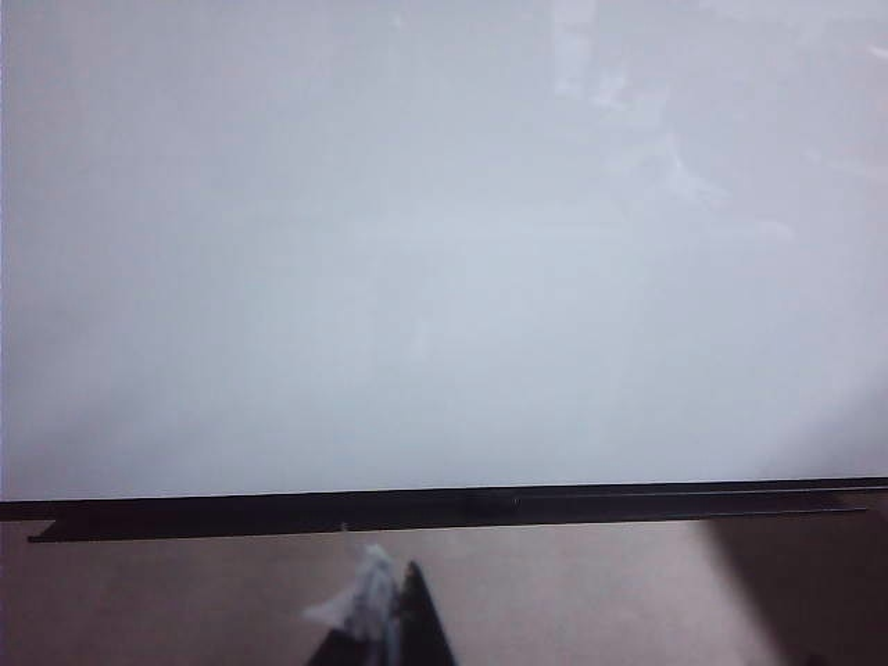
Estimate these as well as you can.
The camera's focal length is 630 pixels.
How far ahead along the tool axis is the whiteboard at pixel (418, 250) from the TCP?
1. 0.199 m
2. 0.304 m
2
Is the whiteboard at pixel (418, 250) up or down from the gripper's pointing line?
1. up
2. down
2
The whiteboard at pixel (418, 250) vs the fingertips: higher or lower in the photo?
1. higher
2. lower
1
